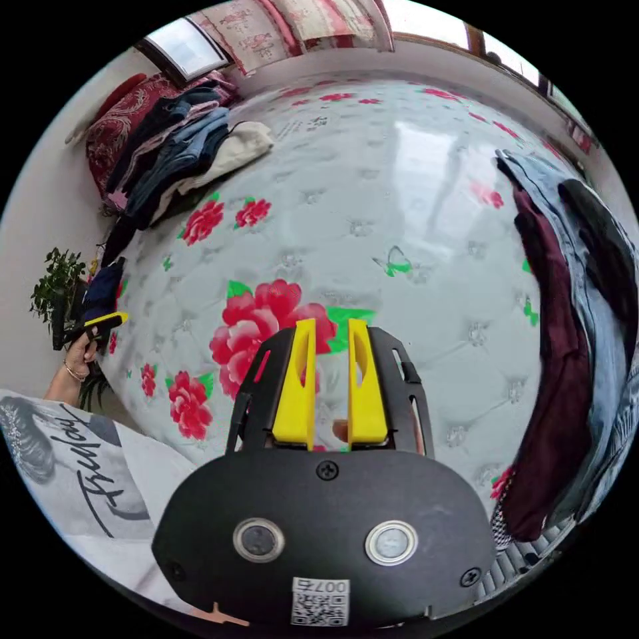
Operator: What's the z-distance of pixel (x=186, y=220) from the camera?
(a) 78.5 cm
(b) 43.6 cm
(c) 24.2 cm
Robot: b
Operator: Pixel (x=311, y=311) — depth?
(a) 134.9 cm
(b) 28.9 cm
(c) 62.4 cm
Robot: b
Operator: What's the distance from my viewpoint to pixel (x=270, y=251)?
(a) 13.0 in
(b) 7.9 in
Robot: a
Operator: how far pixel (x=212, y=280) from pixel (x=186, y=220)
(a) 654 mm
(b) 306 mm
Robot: b
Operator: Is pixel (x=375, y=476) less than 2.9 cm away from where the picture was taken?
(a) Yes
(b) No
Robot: b
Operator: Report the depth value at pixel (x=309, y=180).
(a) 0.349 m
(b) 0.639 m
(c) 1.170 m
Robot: a
